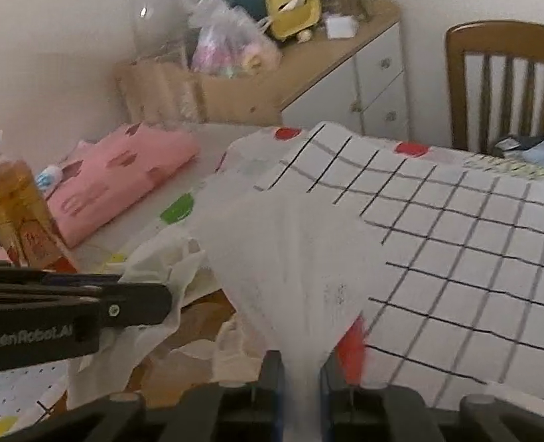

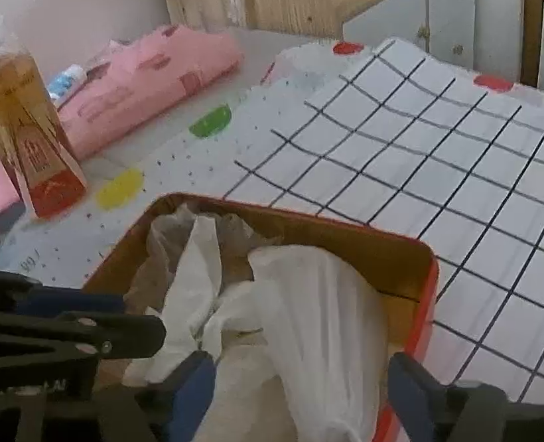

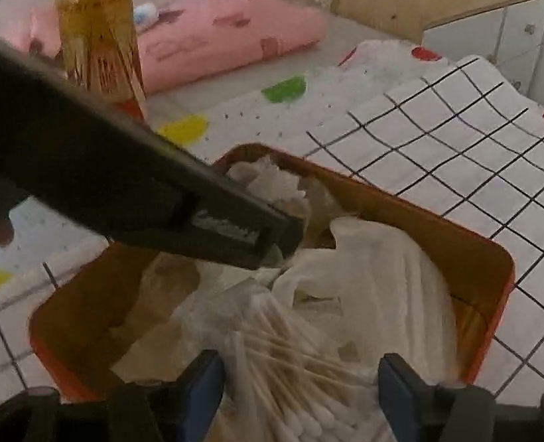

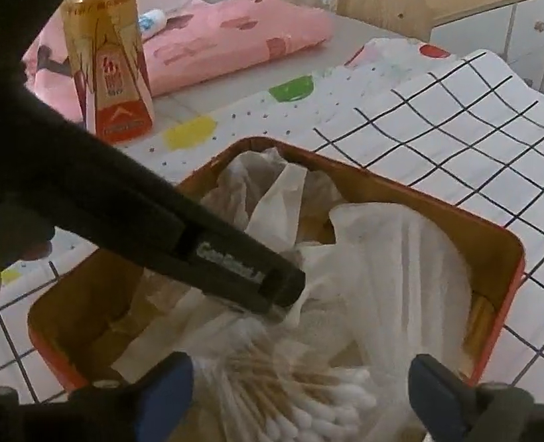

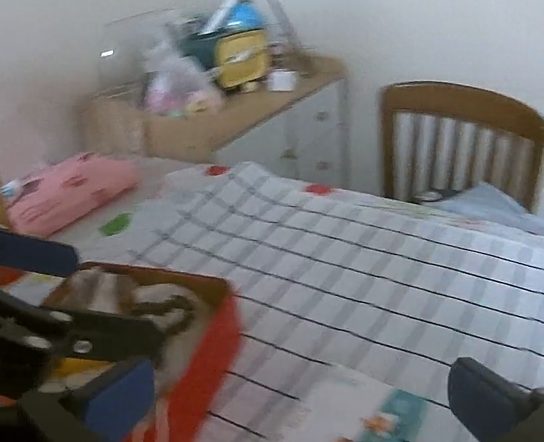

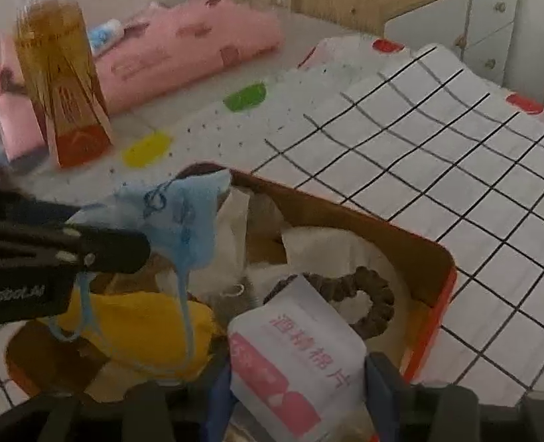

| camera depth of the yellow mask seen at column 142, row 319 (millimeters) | 223 |
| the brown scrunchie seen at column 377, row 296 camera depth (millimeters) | 237 |
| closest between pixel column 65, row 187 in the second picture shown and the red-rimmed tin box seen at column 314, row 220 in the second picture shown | red-rimmed tin box seen at column 314, row 220 in the second picture shown |
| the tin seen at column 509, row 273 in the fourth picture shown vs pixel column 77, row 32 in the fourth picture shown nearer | tin seen at column 509, row 273 in the fourth picture shown |
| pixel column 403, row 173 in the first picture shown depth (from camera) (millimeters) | 562 |
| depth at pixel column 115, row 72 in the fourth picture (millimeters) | 389 |
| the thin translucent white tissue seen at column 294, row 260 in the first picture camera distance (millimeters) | 156 |
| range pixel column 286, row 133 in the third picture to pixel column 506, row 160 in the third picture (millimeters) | 199 |
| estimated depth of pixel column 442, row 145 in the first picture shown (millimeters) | 1284 |
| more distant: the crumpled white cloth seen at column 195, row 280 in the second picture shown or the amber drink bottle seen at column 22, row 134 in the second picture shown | amber drink bottle |
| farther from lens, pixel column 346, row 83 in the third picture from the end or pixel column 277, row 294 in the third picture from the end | pixel column 346, row 83 in the third picture from the end |
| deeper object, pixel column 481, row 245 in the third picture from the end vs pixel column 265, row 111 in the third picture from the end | pixel column 265, row 111 in the third picture from the end |
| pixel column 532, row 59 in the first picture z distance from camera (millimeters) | 942 |
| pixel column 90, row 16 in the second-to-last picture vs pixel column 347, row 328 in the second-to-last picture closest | pixel column 347, row 328 in the second-to-last picture |
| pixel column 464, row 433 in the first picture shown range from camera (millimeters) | 77 |
